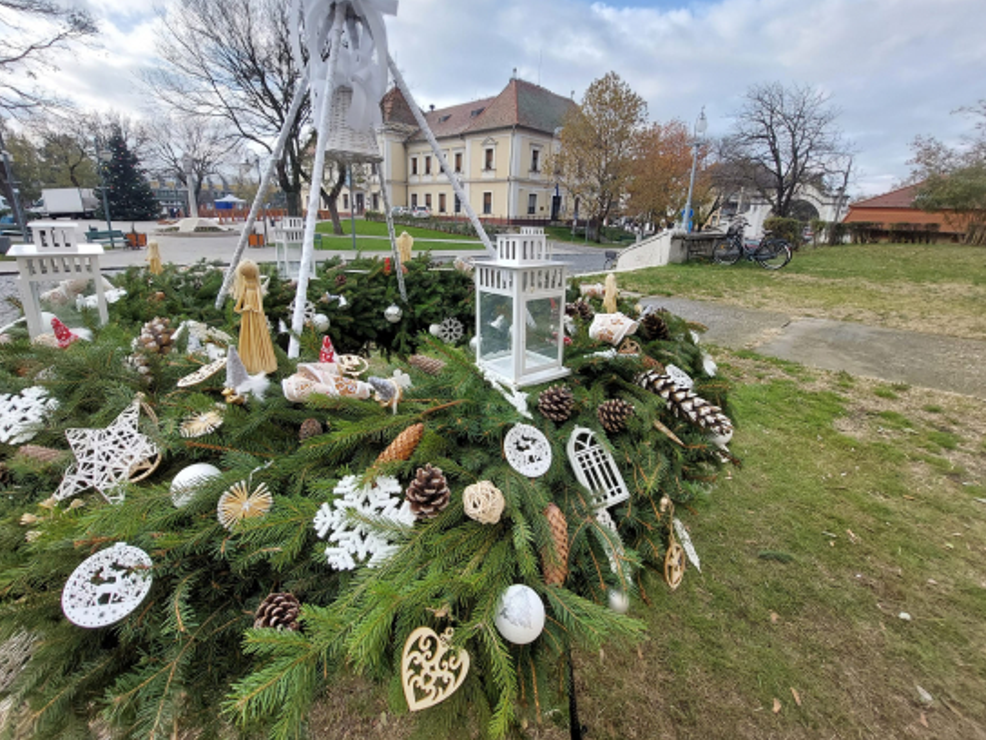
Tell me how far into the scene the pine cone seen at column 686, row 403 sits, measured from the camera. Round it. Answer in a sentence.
Along the camera's viewing axis, the pine cone seen at column 686, row 403 is 0.93 meters out.
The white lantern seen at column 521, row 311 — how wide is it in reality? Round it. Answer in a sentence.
The width of the white lantern seen at column 521, row 311 is 0.16 meters.
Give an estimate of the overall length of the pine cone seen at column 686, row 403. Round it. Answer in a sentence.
Judging from the image, the pine cone seen at column 686, row 403 is about 0.19 meters long.
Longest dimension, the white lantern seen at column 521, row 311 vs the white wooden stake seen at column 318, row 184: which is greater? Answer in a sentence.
Out of the white lantern seen at column 521, row 311 and the white wooden stake seen at column 318, row 184, the one that is bigger in person is the white wooden stake.
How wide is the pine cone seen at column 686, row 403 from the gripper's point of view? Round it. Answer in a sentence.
Measured across, the pine cone seen at column 686, row 403 comes to 0.05 meters.
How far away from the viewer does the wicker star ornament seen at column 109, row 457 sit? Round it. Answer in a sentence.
Measured from the camera, the wicker star ornament seen at column 109, row 457 is 0.76 meters away.
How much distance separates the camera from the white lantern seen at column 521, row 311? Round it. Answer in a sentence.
Measured from the camera, the white lantern seen at column 521, row 311 is 0.94 meters away.
